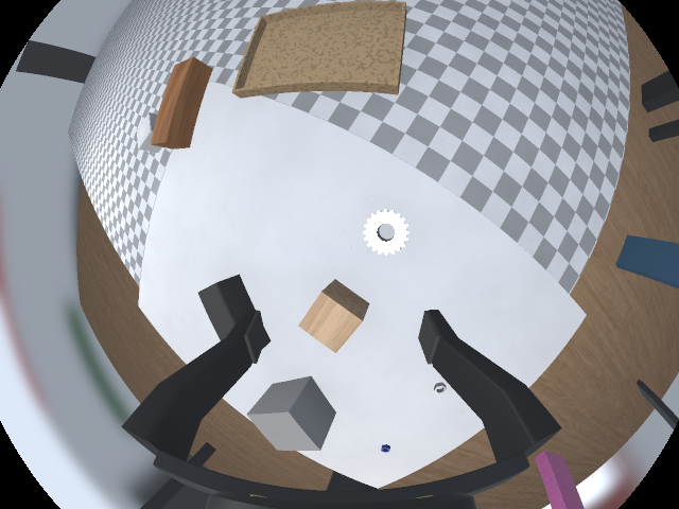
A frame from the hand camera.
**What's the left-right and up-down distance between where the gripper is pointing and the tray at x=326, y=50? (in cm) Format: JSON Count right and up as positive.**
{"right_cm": -1.4, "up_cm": 17.7}

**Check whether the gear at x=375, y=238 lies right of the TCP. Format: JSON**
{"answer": true}

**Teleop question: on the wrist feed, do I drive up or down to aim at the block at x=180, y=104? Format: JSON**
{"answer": "up"}

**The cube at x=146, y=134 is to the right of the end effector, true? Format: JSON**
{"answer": false}

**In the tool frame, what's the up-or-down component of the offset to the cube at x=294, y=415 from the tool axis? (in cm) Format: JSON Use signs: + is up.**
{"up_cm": -10.6}

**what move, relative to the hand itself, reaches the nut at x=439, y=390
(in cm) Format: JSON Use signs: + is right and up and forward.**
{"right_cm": 8.7, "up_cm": -10.4, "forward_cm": 2.8}

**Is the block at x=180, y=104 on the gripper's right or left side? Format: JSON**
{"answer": "left"}

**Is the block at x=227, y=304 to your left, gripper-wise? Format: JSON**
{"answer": true}

